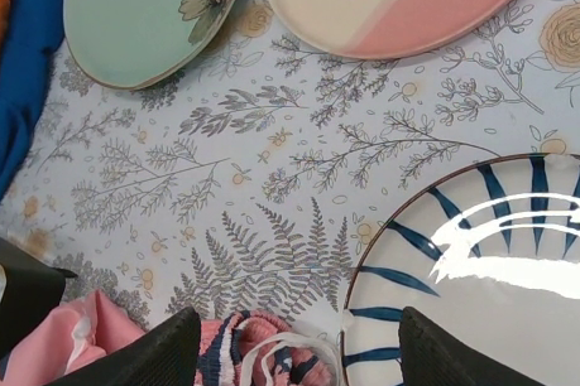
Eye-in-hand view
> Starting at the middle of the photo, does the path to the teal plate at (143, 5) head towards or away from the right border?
Away from.
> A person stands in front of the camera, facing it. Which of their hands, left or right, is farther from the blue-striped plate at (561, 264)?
Right.
